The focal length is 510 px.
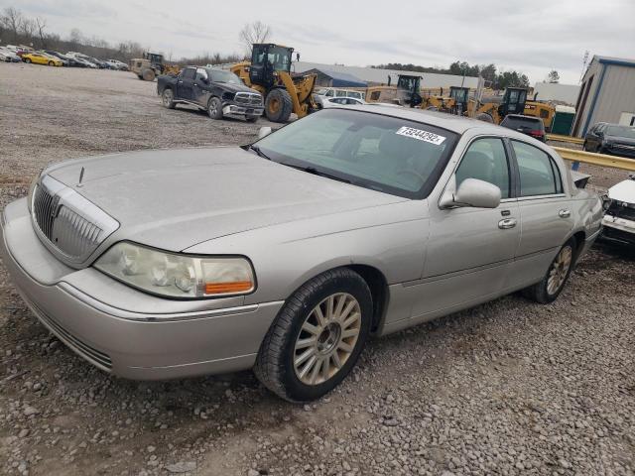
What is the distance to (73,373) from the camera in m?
2.65

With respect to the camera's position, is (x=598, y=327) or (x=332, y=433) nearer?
(x=332, y=433)

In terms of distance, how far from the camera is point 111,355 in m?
2.10

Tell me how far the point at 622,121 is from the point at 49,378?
3529cm

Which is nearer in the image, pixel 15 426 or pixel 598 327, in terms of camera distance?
pixel 15 426

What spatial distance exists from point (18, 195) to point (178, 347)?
4.45 meters

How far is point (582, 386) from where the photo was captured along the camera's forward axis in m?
3.30

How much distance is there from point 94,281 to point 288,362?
3.11ft

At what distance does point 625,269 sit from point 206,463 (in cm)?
573

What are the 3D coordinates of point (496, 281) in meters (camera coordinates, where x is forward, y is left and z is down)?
(3.62, -1.28, 0.31)

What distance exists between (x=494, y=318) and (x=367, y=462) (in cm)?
225

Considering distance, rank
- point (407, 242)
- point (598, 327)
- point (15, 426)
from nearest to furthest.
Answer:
point (15, 426) < point (407, 242) < point (598, 327)

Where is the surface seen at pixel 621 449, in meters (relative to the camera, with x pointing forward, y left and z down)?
(2.70, -1.62, 1.13)

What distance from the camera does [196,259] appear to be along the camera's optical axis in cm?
211

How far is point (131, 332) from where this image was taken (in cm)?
201

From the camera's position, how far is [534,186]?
12.9ft

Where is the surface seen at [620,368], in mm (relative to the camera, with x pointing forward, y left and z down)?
(3631, -2173, 935)

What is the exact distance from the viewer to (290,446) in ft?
7.75

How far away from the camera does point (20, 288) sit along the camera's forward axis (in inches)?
101

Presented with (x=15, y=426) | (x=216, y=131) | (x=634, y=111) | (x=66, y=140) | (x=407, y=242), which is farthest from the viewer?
(x=634, y=111)

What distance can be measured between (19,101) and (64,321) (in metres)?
15.4

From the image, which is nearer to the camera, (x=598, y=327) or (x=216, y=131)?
(x=598, y=327)

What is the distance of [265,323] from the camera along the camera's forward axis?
2.28m
